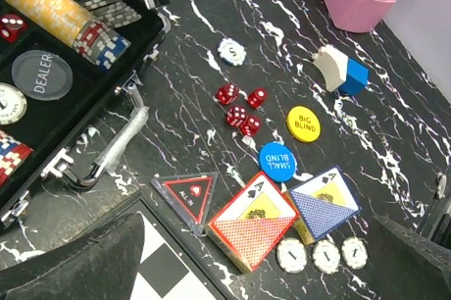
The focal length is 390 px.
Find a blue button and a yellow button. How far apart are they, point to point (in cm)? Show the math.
Blue button: at (277, 162), depth ≈ 46.2 cm
Yellow button: at (303, 125), depth ≈ 50.3 cm
Offset in the image plane ≈ 6.1 cm
Depth offset = 50.3 − 46.2 = 4.1 cm
Distance = √(offset in the image plane² + depth offset²) = √(6.1² + 4.1²) = 7.3 cm
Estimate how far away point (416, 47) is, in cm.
71.9
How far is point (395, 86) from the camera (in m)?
0.650
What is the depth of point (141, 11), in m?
0.404
